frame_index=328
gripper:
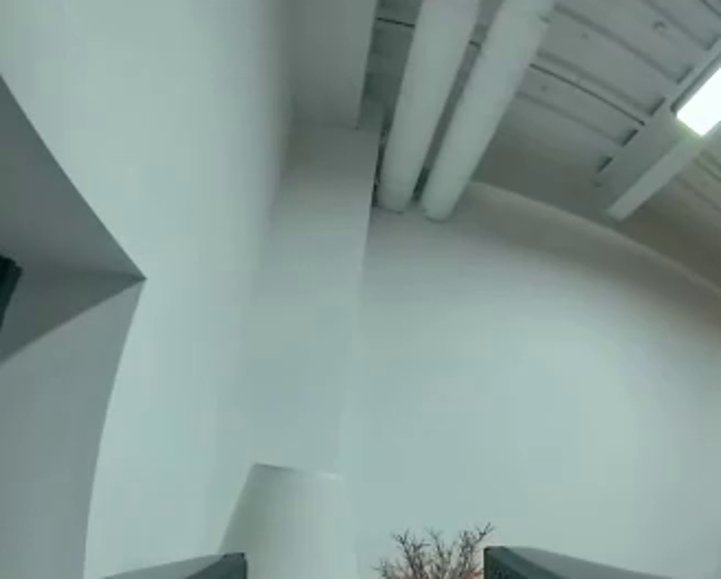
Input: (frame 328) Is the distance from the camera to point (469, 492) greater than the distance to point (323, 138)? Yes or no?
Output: no
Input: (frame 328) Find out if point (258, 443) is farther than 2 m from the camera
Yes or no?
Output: no
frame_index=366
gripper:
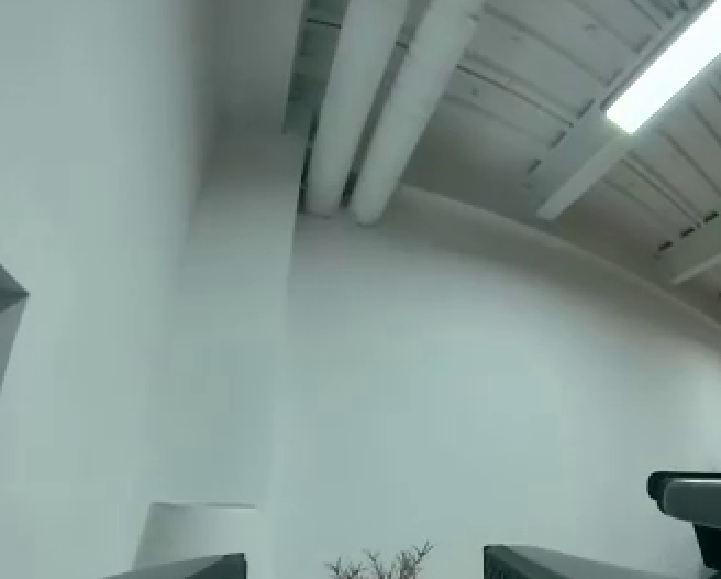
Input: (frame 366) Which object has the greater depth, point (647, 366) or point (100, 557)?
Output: point (647, 366)
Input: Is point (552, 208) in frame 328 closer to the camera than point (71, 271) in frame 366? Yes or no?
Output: no
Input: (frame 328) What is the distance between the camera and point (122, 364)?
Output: 0.402 m
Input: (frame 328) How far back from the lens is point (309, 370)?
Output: 1.023 m
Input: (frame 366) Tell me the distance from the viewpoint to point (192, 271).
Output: 1.061 m
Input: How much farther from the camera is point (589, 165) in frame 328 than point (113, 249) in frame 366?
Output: 1.203 m
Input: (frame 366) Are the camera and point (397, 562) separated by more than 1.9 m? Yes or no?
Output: no
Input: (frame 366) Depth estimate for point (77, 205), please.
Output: 0.454 m
